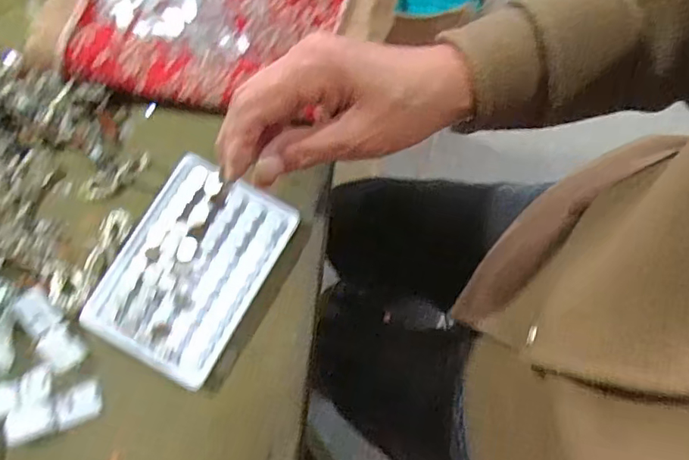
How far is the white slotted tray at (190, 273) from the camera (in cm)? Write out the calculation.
Opposite edges: (244, 183), (137, 361)
Actual span ~ 13.9 cm
Span in the image = sqrt((244 - 137)**2 + (361 - 183)**2) = 208 px
Focal length ~ 520 px
Distance from the camera = focal length * actual span / span in the image = 520 * 13.9 / 208 = 34.8 cm
